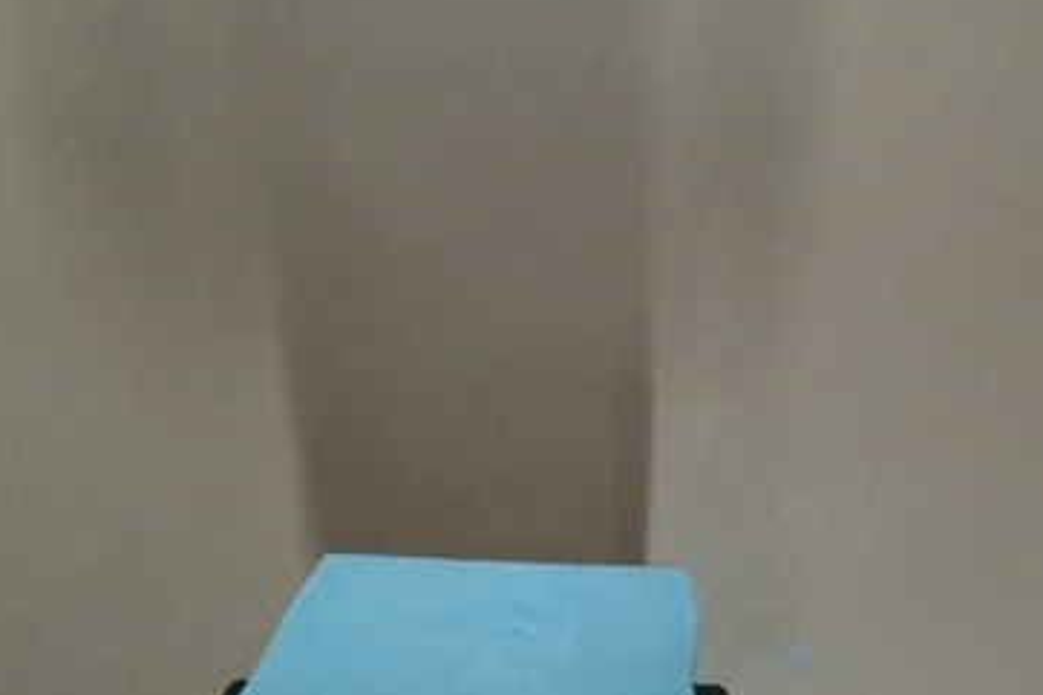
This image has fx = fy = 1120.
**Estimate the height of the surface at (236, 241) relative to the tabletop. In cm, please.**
0.0 centimeters

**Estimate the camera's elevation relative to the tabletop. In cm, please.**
21.3 centimeters

